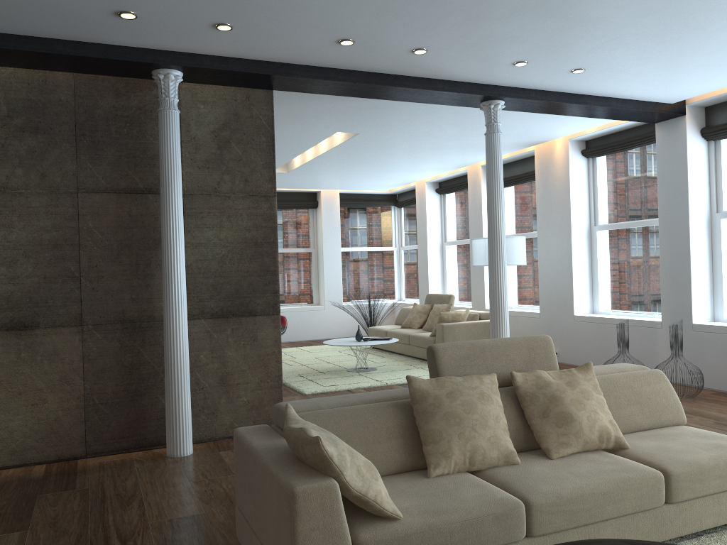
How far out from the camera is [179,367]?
15.4 feet

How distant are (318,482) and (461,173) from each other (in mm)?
9237

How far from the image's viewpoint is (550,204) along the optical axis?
28.5 ft

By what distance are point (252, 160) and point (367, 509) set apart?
3550mm

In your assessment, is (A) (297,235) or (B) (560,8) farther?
(A) (297,235)

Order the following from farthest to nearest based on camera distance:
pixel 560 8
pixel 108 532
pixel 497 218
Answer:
pixel 497 218 → pixel 560 8 → pixel 108 532

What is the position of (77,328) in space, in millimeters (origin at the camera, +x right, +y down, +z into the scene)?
(-2143, 423, 4722)

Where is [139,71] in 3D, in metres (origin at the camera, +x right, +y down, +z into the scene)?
(-1.68, -1.51, 4.72)

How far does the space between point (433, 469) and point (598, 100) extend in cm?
468

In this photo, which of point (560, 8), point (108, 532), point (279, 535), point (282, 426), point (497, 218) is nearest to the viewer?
point (279, 535)

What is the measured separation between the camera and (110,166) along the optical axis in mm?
4824

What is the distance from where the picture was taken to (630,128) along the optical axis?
25.4ft

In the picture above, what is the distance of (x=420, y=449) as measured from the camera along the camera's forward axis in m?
3.00

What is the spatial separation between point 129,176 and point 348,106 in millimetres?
2378

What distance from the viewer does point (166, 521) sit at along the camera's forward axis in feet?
11.4

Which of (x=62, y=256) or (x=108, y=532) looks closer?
(x=108, y=532)

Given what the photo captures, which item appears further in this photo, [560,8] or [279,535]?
[560,8]

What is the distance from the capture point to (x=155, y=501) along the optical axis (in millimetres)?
3780

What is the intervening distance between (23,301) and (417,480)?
3.31 metres

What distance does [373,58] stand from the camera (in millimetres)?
4904

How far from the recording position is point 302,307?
41.0 feet

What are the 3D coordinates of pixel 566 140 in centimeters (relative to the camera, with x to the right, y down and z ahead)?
(270, -175, 836)

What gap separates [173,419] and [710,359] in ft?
17.5
